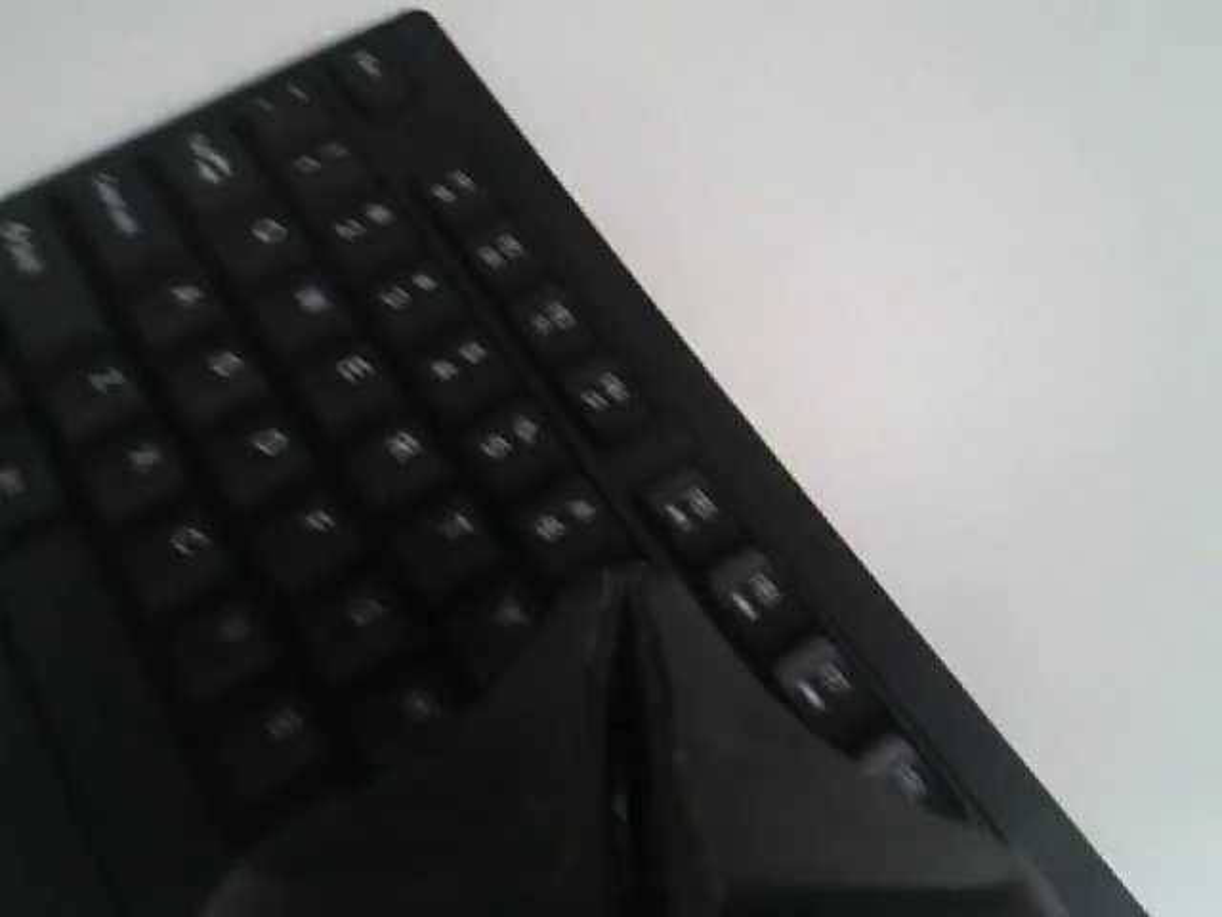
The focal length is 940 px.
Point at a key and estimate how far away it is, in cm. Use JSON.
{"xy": [226, 648], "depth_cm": 15.4}
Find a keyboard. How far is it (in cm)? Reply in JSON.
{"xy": [340, 392], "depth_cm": 17.1}
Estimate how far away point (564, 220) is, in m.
0.188
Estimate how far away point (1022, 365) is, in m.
0.200
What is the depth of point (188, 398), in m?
0.171
